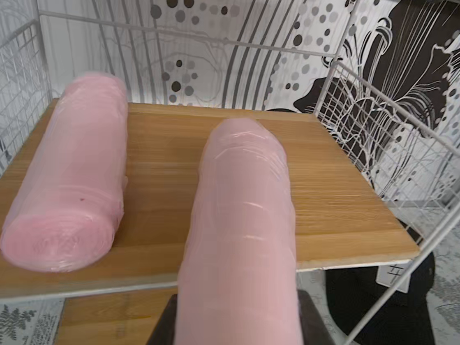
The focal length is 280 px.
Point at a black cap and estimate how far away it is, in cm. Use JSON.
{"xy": [398, 333], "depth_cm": 39.4}
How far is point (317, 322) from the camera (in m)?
0.077
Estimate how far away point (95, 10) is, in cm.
35.2
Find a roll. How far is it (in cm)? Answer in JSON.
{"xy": [63, 216], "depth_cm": 13.0}
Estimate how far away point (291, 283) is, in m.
0.079
